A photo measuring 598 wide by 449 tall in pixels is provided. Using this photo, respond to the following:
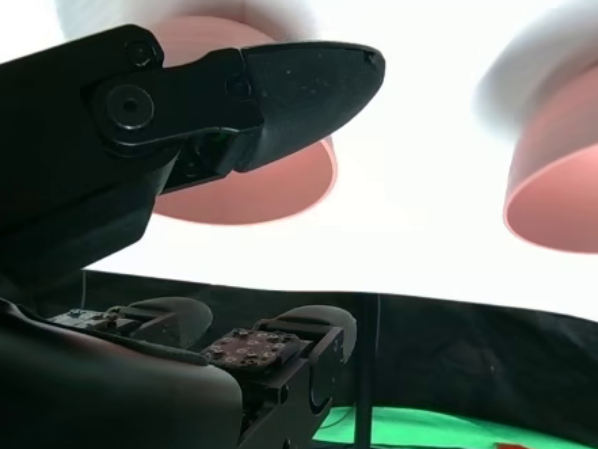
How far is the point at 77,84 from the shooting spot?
0.087 metres

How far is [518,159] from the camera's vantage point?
0.242m

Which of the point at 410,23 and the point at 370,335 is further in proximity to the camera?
the point at 370,335

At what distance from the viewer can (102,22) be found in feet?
0.728

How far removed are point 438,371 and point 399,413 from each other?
0.289ft

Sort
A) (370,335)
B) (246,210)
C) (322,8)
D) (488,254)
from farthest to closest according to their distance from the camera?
(370,335), (488,254), (246,210), (322,8)

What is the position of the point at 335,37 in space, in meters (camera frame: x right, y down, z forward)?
(0.015, -0.077, 0.227)

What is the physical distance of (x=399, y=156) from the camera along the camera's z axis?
1.021ft

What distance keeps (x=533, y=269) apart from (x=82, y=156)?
446 mm

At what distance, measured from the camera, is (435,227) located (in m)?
0.398

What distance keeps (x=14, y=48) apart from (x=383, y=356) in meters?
0.703

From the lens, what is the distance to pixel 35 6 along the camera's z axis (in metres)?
0.215

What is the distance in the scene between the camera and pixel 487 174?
1.064ft

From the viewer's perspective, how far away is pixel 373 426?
2.660 ft

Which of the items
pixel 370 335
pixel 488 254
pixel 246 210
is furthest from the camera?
pixel 370 335

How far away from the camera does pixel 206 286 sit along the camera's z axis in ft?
2.861

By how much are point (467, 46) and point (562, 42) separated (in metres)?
0.037

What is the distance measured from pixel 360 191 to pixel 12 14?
0.220 metres

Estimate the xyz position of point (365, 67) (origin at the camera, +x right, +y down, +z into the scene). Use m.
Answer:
(0.014, -0.034, 0.118)

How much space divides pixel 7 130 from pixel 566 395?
90.0 centimetres

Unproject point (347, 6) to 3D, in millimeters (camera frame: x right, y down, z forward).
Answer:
(18, -84, 211)

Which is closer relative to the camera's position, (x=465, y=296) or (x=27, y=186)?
(x=27, y=186)

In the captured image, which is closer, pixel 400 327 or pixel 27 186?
pixel 27 186
